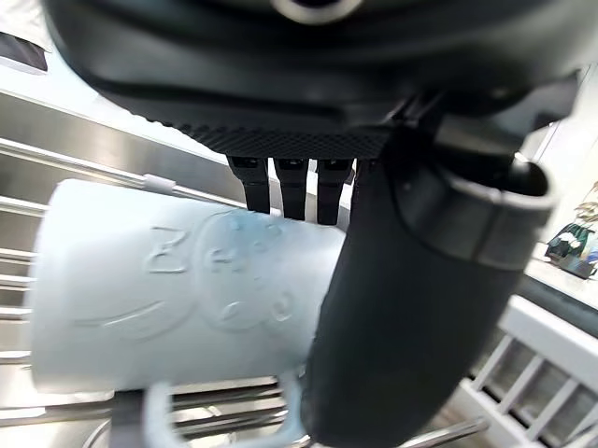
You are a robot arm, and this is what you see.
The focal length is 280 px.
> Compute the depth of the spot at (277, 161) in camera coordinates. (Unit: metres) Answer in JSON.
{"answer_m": 0.122}
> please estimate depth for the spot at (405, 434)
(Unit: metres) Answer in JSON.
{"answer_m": 0.070}
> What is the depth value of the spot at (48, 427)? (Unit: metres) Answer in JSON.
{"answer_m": 0.111}
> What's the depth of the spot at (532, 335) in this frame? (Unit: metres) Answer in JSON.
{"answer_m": 0.180}
